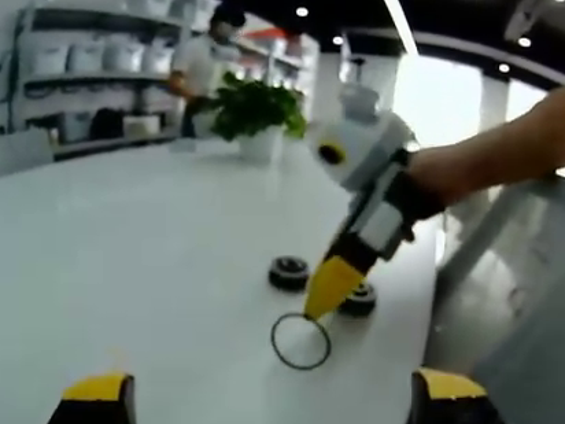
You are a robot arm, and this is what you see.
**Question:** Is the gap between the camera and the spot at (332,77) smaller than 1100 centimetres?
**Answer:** yes

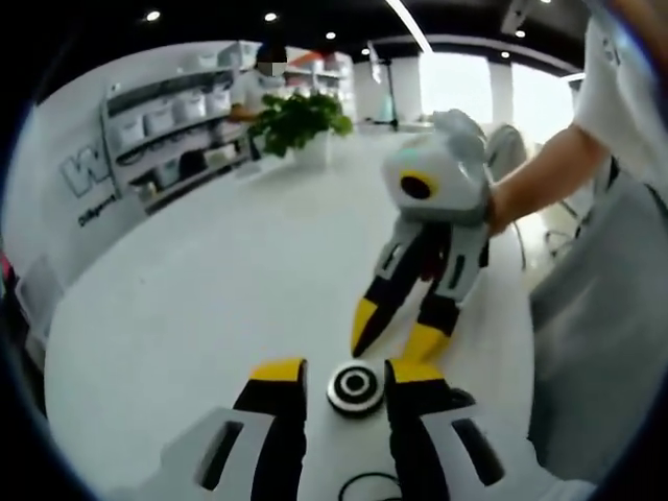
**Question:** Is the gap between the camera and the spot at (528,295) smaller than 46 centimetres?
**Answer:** yes

